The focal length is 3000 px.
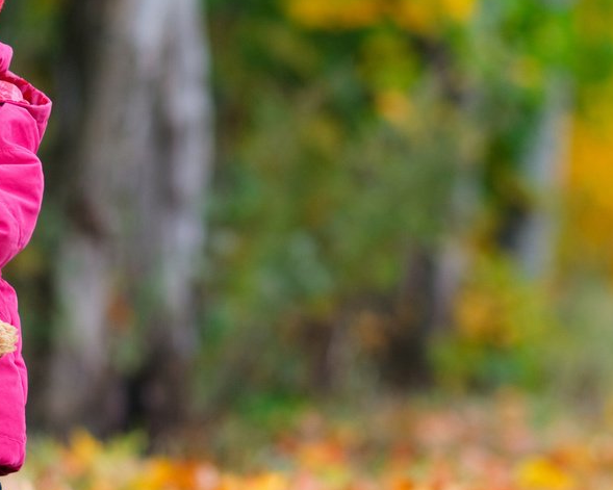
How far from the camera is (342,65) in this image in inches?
966

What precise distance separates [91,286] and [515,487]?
107 inches

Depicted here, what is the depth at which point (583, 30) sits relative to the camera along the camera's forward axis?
32.9 meters

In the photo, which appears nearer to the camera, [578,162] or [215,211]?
[215,211]

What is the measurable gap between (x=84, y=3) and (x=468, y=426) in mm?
5560

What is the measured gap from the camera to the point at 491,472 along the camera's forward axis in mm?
17752

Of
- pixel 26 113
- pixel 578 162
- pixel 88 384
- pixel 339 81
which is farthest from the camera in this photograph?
pixel 578 162

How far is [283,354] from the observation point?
63.9ft

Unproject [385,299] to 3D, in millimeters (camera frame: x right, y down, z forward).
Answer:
(627, 429, 23775)

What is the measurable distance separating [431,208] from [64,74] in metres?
4.20

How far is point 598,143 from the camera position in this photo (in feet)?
132

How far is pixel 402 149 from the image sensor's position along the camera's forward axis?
20.8m

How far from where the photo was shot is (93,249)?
1723 centimetres

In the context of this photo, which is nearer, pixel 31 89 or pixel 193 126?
pixel 31 89

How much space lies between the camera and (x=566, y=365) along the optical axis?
88.8 ft

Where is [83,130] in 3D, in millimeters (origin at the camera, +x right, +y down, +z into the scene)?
(-1274, -655, 17171)

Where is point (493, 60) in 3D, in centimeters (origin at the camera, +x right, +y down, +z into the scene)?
(152, -149, 2426)

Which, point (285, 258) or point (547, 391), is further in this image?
point (547, 391)

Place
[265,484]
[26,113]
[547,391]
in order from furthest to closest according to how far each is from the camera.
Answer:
[547,391], [265,484], [26,113]

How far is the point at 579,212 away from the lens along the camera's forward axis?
43.9 m

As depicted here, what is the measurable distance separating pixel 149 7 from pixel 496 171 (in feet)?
45.2

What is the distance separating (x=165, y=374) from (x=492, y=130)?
10068mm

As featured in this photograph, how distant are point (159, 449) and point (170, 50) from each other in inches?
93.1
